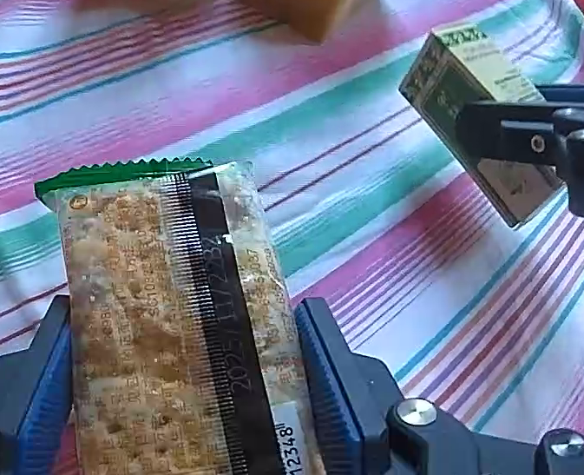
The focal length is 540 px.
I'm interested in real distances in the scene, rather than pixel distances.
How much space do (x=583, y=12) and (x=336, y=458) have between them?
34.0 centimetres

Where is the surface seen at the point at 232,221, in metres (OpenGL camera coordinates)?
(-0.013, 0.003, -0.120)

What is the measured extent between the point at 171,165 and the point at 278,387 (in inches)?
2.29

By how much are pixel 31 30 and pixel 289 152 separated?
121mm

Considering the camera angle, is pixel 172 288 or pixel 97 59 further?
pixel 97 59

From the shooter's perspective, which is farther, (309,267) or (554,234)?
(554,234)

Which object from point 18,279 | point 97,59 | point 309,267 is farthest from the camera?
point 97,59

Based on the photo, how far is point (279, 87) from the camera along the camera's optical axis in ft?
0.693

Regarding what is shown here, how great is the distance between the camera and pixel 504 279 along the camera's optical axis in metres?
0.186

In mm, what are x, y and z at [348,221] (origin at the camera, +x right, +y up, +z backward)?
(19, 5, -184)

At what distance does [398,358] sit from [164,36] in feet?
0.520

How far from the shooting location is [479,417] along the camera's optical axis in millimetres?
156

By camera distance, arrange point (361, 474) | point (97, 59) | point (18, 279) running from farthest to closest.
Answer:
1. point (97, 59)
2. point (18, 279)
3. point (361, 474)

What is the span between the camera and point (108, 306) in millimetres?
105

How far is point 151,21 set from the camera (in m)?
0.214

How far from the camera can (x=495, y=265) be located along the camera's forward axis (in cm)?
18.9

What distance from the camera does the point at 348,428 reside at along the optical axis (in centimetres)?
8.3

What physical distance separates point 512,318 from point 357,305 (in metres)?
0.060

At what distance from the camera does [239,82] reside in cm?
20.7

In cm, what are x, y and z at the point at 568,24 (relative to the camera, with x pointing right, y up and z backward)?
(18.2, 12.4, -28.8)

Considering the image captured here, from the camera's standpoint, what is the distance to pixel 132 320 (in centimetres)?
10.5

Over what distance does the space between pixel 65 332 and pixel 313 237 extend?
9.4 cm

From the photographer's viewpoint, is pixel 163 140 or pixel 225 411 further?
pixel 163 140
